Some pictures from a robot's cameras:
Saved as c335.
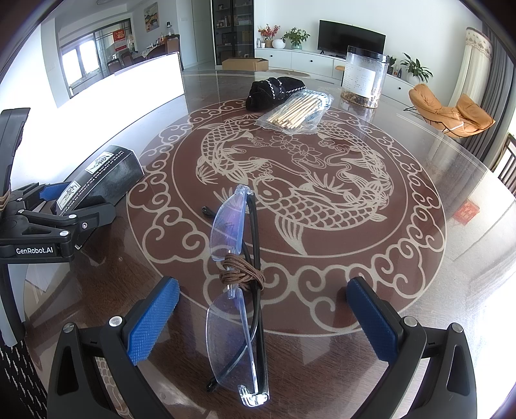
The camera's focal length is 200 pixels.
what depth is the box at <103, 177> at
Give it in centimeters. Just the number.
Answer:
13.3
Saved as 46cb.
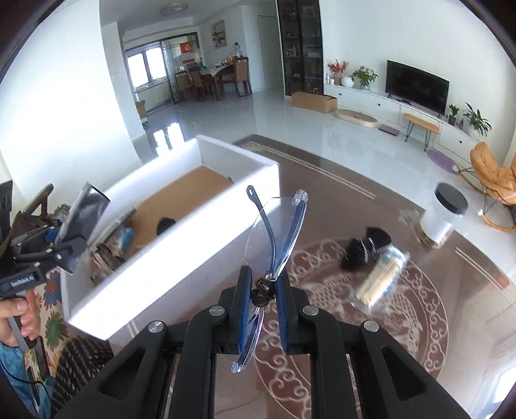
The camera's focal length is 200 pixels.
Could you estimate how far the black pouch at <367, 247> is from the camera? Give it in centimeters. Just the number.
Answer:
29.7
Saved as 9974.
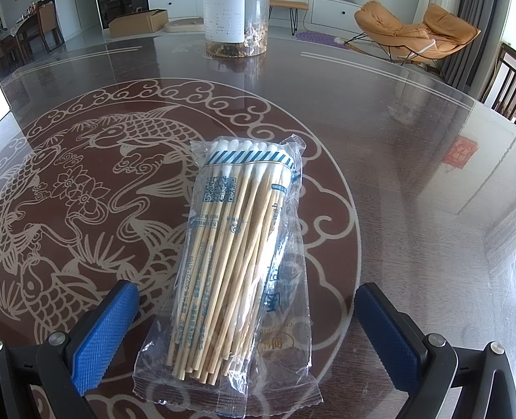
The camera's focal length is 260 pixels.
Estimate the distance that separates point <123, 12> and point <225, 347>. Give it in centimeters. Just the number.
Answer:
370.2
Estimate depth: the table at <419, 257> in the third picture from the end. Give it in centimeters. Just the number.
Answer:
12.1
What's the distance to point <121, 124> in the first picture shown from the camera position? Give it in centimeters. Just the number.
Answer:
25.3
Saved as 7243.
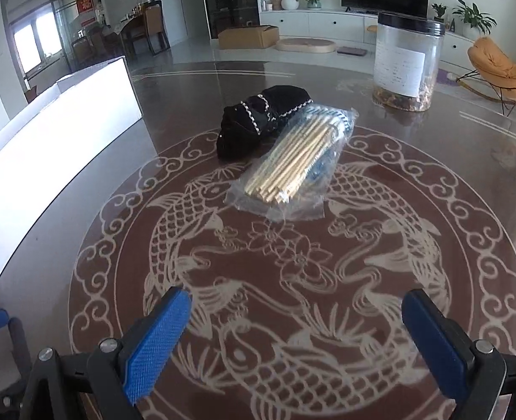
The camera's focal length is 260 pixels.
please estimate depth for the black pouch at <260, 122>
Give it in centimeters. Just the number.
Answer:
22.0
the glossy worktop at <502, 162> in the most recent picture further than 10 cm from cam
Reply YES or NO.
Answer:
YES
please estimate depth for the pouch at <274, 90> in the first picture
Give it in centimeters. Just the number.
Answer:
23.7
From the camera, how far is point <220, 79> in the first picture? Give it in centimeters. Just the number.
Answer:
39.8
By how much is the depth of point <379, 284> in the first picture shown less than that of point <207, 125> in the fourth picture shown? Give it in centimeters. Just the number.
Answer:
18.2
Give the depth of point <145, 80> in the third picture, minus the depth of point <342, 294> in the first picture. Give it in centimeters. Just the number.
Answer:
13.3
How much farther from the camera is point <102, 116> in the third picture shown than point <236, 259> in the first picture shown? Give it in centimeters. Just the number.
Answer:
9.2
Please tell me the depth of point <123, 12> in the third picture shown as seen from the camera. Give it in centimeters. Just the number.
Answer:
217.6
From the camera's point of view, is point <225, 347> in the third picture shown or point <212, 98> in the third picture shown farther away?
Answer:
point <212, 98> in the third picture shown
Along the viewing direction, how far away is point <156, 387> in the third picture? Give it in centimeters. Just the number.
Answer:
8.5
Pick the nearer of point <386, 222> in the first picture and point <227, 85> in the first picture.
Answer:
point <386, 222> in the first picture
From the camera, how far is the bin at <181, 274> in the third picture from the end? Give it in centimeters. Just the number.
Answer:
32.5
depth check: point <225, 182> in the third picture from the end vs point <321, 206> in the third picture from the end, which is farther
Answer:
point <225, 182> in the third picture from the end
